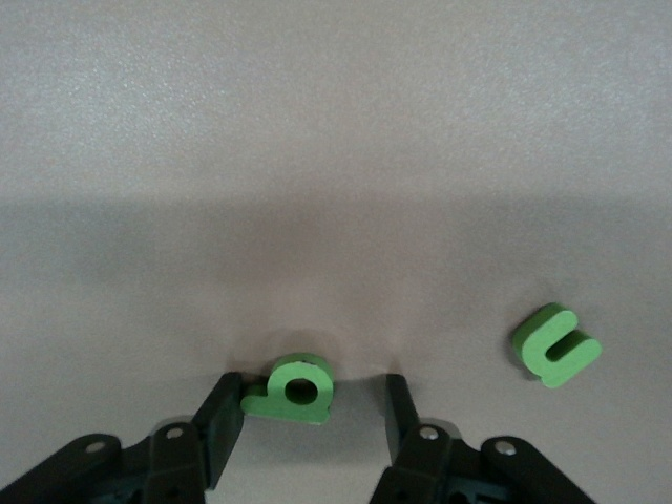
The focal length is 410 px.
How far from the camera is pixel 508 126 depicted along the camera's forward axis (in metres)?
0.131

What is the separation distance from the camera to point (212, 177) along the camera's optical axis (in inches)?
5.31

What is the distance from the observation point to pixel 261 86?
129 millimetres

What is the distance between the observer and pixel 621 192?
0.445 feet

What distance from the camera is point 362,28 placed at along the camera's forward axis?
125 mm

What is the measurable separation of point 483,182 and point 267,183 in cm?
7.2

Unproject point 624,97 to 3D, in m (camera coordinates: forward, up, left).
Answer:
(0.129, 0.051, -0.091)

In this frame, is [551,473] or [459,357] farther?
[459,357]

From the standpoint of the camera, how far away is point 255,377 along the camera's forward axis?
0.151m

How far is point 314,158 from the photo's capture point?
13.3 cm

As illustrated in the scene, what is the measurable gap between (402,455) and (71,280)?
0.125m

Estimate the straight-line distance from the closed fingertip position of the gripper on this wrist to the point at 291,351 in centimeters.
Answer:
3.3

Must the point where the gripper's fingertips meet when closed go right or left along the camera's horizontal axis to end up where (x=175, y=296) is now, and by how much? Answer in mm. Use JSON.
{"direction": "left", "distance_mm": 48}

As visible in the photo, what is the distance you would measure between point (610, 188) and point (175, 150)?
5.71 inches

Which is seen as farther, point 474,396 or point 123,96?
point 474,396

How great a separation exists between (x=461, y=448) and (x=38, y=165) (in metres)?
0.160

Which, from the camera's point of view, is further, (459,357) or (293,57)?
(459,357)

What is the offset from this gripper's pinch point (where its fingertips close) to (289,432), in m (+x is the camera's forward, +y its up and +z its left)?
(-0.008, -0.005, 0.009)

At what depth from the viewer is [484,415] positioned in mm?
154

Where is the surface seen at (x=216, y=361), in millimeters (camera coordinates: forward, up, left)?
(150, -39, 45)

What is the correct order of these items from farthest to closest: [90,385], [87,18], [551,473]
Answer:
[90,385] → [87,18] → [551,473]

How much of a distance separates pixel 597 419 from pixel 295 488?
4.75 inches

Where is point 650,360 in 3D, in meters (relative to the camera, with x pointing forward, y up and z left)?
(0.149, -0.039, -0.115)

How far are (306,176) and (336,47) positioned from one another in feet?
0.134

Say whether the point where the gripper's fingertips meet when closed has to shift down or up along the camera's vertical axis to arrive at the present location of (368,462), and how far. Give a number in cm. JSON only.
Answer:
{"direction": "down", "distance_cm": 1.9}

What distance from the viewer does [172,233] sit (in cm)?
13.9

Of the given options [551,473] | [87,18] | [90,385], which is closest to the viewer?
[551,473]
